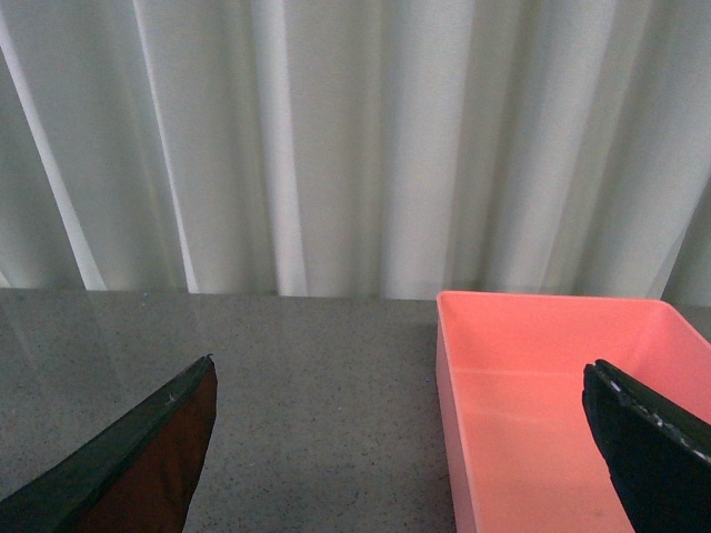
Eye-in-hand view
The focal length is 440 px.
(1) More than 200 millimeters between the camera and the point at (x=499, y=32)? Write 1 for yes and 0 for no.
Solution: 1
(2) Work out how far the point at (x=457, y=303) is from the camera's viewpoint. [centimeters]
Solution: 47.8 centimeters
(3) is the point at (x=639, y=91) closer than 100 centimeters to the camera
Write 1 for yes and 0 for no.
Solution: 1
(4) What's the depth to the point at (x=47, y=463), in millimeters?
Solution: 407 millimeters
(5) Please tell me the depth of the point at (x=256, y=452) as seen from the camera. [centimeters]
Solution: 42.0 centimeters
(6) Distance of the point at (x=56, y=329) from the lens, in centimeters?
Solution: 59.0 centimeters
